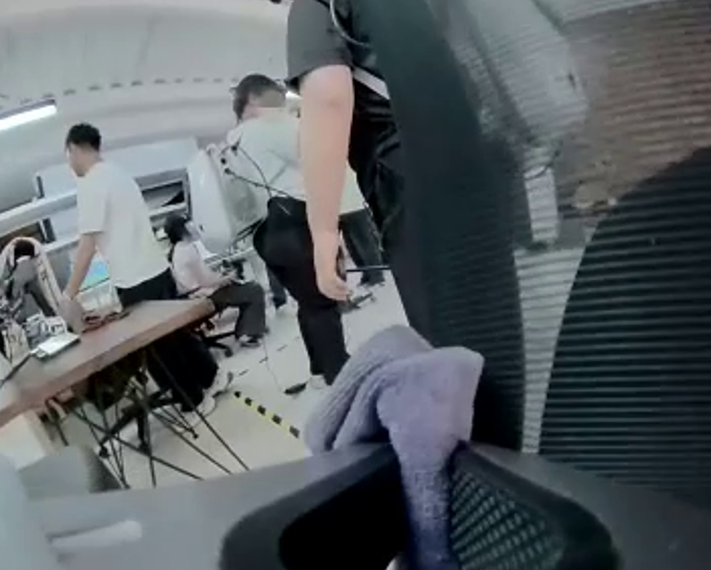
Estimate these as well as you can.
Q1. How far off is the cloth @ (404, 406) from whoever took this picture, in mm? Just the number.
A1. 95

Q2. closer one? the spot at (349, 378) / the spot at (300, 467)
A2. spot at (300, 467)

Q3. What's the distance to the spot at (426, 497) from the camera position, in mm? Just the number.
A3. 87

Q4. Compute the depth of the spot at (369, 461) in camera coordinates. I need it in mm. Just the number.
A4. 86

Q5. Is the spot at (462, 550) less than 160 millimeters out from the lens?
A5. Yes.

